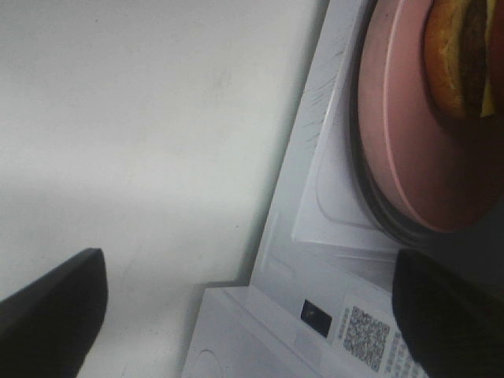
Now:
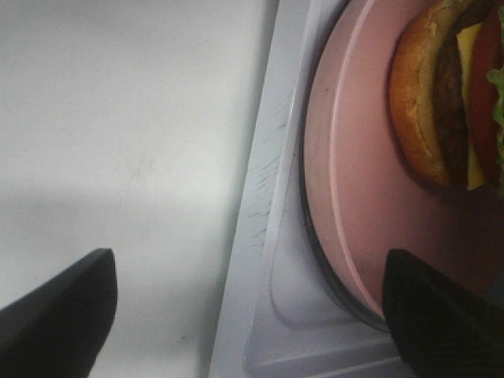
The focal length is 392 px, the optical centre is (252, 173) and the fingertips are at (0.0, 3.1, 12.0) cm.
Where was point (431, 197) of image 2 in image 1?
[448, 134]
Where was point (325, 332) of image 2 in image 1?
[351, 230]
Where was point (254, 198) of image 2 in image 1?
[309, 112]
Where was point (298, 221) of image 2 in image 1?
[343, 134]
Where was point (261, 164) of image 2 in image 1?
[317, 85]
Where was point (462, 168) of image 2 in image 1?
[478, 100]
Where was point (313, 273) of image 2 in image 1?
[350, 181]
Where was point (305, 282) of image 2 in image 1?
[343, 186]
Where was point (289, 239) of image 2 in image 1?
[335, 147]
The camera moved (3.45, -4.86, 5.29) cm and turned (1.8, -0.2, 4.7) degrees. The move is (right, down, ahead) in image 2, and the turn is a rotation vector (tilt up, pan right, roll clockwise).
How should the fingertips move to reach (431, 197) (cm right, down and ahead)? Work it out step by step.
In image 1: (448, 134)
Lens distortion: small
Corrected for the turn = (448, 134) rotated by (-1.8, 0.2, -4.7) degrees = (446, 130)
Disparity in y = 130 - 197 = -67 px
Pixels from centre = 130 - 173 = -43 px
Depth = (focal length · move down - pixels from centre · move ahead) / disparity = (392 · (-4.86) - (-43) · 5.29) / (-67) = (-1905.12 - (-227.47)) / (-67) = -1677.65 / (-67) = 25.0 cm
Right of the camera ≈ 11.3 cm
Down from the camera ≈ 1.5 cm
From the fingertips = (right, down, depth) - fingertips = (11.3, 1.5, 25.0) - (0.0, 3.1, 12.0) = (11.3, -1.6, 13.0) cm
Between the fingers? no
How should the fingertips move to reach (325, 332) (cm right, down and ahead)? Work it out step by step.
In image 1: (351, 230)
Lens distortion: small
Corrected for the turn = (351, 230) rotated by (-1.8, 0.2, -4.7) degrees = (358, 234)
Disparity in y = 234 - 332 = -98 px
Pixels from centre = 234 - 173 = 61 px
Depth = (focal length · move down - pixels from centre · move ahead) / disparity = (392 · (-4.86) - 61 · 5.29) / (-98) = (-1905.12 - 322.69) / (-98) = -2227.81 / (-98) = 22.7 cm
Right of the camera = (x - centre x) · depth / focal length = (325 - 252) · 22.7 / 392 = 4.2 cm
Down from the camera = (y - centre y) · depth / focal length = (332 - 173) · 22.7 / 392 = 9.2 cm
From the fingertips = (right, down, depth) - fingertips = (4.2, 9.2, 22.7) - (0.0, 3.1, 12.0) = (4.2, 6.1, 10.7) cm
Between the fingers? no
